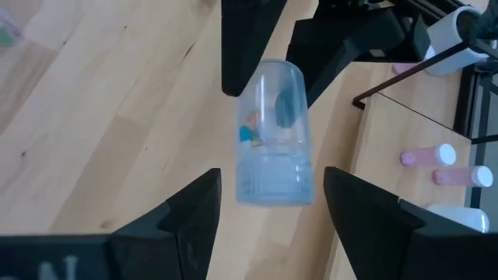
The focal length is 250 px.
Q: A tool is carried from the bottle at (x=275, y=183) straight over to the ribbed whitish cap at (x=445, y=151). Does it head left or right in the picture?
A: Right
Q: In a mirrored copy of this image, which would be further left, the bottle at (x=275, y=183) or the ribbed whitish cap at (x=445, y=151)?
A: The ribbed whitish cap
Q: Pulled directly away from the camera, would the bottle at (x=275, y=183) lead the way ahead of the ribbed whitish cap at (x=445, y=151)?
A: No
